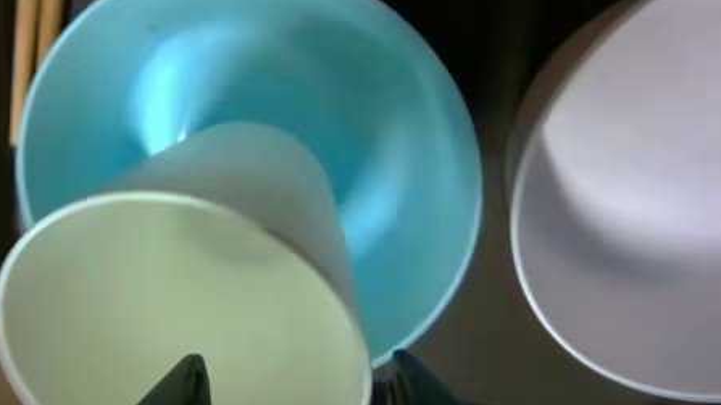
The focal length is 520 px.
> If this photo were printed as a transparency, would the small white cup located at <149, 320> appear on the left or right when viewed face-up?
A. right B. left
B
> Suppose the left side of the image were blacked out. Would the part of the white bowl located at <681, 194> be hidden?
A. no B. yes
A
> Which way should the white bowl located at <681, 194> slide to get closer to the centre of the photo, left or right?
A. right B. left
B
